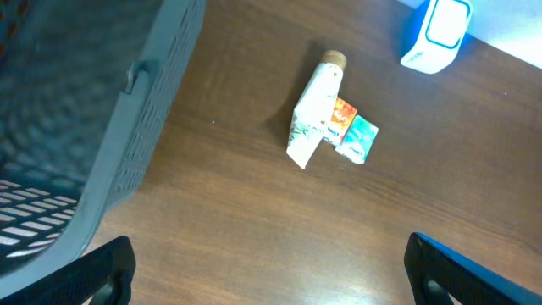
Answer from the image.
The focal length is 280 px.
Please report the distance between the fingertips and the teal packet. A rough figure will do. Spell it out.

forty-two centimetres

